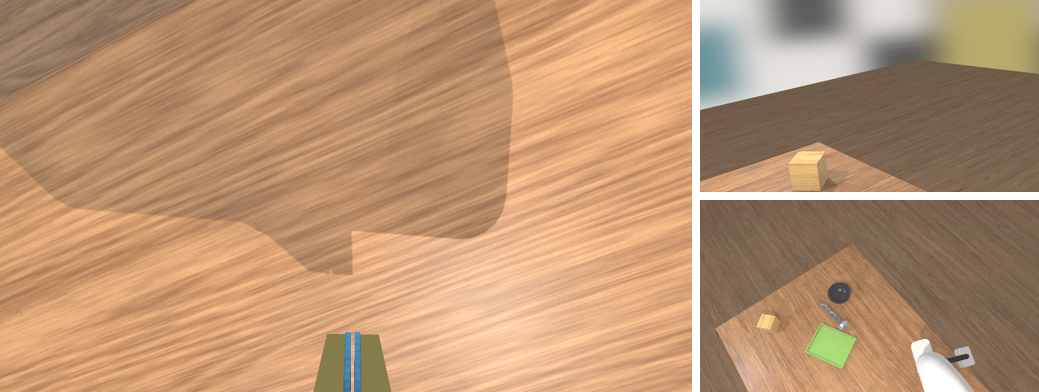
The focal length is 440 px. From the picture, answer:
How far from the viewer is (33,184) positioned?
179 millimetres

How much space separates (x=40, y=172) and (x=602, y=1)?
21.4 centimetres

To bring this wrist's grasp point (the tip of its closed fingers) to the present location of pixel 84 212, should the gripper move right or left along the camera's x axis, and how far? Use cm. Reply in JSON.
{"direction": "left", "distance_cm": 10.8}

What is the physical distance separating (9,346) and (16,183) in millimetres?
77

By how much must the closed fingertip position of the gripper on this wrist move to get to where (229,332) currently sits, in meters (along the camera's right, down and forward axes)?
(-0.051, 0.007, 0.045)

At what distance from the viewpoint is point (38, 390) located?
203 mm

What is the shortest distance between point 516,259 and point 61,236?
7.16 inches

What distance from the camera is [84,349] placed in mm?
195

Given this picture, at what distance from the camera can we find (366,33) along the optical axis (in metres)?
0.152

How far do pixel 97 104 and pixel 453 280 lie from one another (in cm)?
15.1

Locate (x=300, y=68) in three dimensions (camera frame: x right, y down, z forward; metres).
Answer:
(-0.016, -0.045, 0.157)

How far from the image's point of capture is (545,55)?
0.148m

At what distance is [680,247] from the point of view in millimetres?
158

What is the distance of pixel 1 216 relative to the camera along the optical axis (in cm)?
18.4

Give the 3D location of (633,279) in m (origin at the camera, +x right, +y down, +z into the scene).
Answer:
(0.105, 0.031, 0.163)

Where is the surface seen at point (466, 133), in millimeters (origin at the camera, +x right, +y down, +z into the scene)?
(42, -22, 157)

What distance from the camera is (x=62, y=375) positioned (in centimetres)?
19.9

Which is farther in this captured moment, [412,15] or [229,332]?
[229,332]

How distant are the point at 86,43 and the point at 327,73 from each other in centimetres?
112.4

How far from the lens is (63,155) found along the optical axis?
6.87 inches

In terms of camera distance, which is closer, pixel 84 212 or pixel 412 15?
pixel 412 15

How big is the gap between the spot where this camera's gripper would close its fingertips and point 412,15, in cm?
11.3

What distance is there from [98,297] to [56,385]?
0.052 meters
